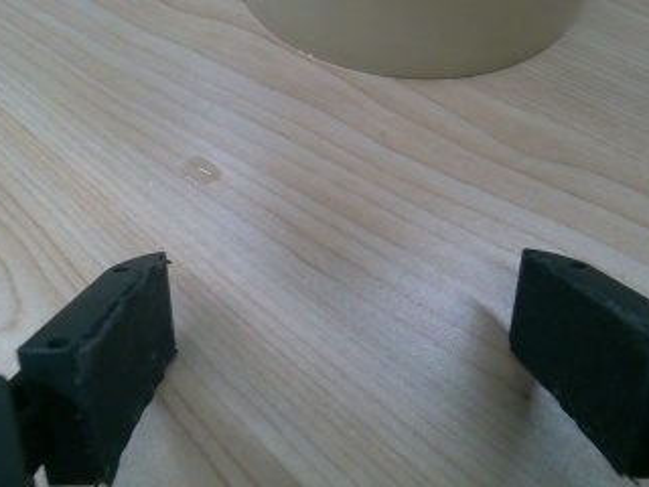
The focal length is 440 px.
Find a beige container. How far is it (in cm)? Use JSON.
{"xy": [394, 37], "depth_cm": 13.3}
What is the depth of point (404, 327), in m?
0.104
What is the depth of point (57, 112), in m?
0.136
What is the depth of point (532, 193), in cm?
12.2
